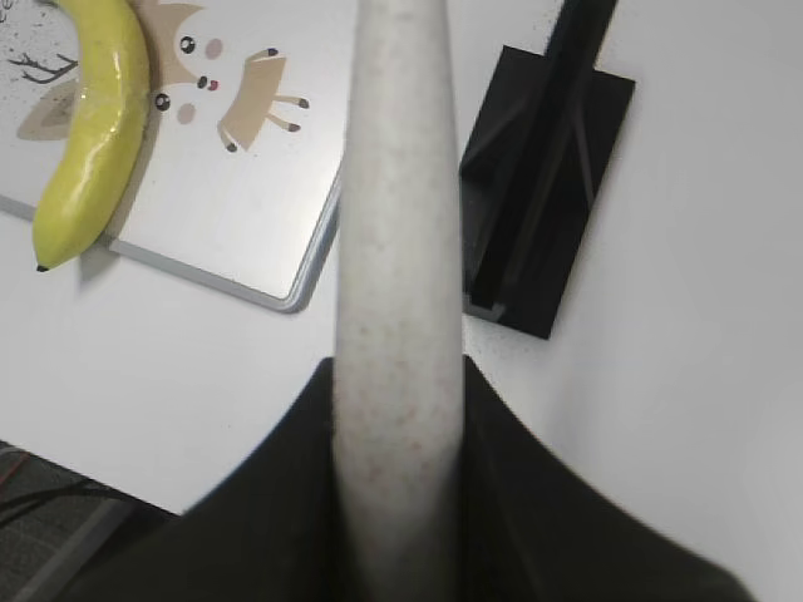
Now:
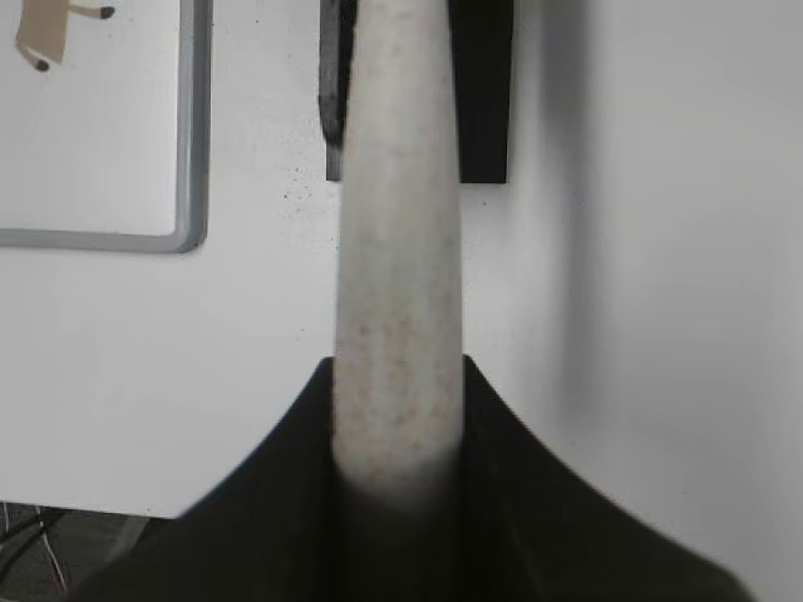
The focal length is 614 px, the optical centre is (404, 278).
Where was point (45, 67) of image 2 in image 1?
[234, 149]
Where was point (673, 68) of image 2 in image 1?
[691, 297]
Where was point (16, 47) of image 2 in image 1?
[217, 127]
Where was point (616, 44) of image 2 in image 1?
[654, 267]
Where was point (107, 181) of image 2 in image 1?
[248, 243]
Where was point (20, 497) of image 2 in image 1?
[77, 467]
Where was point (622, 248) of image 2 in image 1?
[622, 418]
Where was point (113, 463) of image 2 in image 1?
[166, 463]
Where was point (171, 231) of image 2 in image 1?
[283, 294]
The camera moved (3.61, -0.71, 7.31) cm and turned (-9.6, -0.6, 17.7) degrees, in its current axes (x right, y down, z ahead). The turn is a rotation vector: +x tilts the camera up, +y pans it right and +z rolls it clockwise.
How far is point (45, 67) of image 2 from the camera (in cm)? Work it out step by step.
Same point in image 1: (234, 149)
Lens distortion: small
Corrected for the turn = (234, 149) rotated by (9.6, 0.6, -17.7) degrees = (185, 100)
Disparity in x = 185 - 45 = 140 px
Pixels from centre = 185 - 404 = -219 px
Depth = (focal length · move right - pixels from centre · move ahead) / disparity = (614 · 3.61 - (-219) · 7.31) / 140 = (2216.54 - (-1600.89)) / 140 = 3817.43 / 140 = 27.3 cm
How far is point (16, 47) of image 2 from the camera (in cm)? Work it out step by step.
Same point in image 1: (217, 127)
Lens distortion: small
Corrected for the turn = (217, 127) rotated by (9.6, 0.6, -17.7) degrees = (160, 82)
Disparity in x = 160 - 16 = 144 px
Pixels from centre = 160 - 404 = -244 px
Depth = (focal length · move right - pixels from centre · move ahead) / disparity = (614 · 3.61 - (-244) · 7.31) / 144 = (2216.54 - (-1783.64)) / 144 = 4000.18 / 144 = 27.8 cm
